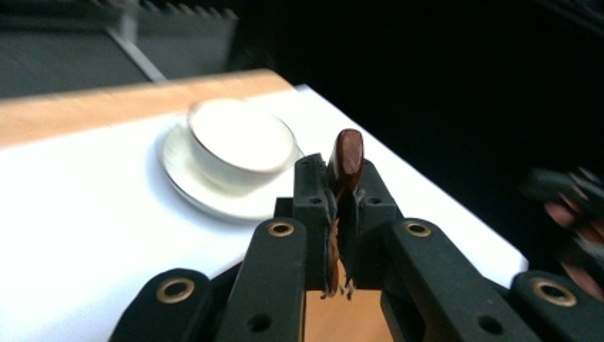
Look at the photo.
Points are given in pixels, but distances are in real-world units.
distance from pixel 497,245 to pixel 212,118 is roughly 483 mm
Ranking pixel 497,245 and pixel 96,301 by depth, the farther comes out as pixel 497,245.
Of pixel 393,34 and pixel 586,106, the lower depth value goes to pixel 586,106.
Straight-line distance, pixel 393,34 to pixel 560,42: 482 mm.
